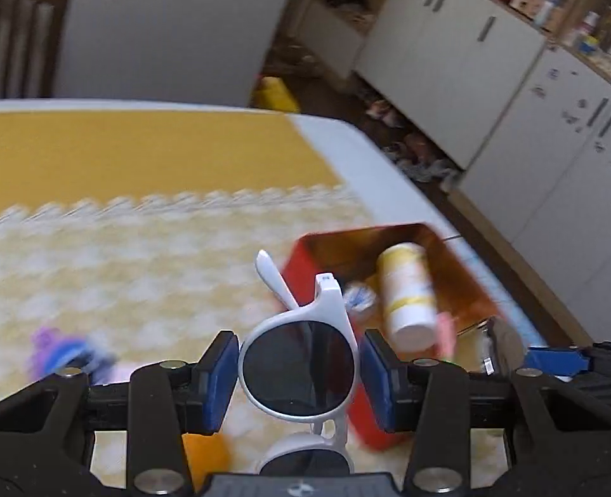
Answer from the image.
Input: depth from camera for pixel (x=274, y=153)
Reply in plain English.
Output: Measured from the camera, pixel (x=274, y=153) is 58.9 centimeters away.
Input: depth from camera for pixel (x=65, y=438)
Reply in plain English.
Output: Measured from the camera, pixel (x=65, y=438) is 6.8 centimeters away.
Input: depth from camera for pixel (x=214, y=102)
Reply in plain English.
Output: Measured from the camera, pixel (x=214, y=102) is 142.1 centimeters away.
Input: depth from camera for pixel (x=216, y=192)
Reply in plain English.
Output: Measured from the camera, pixel (x=216, y=192) is 48.9 centimeters away.
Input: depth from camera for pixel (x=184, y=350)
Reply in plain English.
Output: Measured from the camera, pixel (x=184, y=350) is 34.7 centimeters away.
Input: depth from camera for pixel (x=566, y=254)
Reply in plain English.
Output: Measured from the camera, pixel (x=566, y=254) is 184.7 centimeters away.
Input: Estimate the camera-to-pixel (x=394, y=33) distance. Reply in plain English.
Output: The distance from the camera to pixel (x=394, y=33) is 240.1 centimeters.
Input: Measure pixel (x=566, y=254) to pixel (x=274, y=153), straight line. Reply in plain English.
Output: The 3D distance between pixel (x=566, y=254) and pixel (x=274, y=153) comes to 172.6 centimeters.
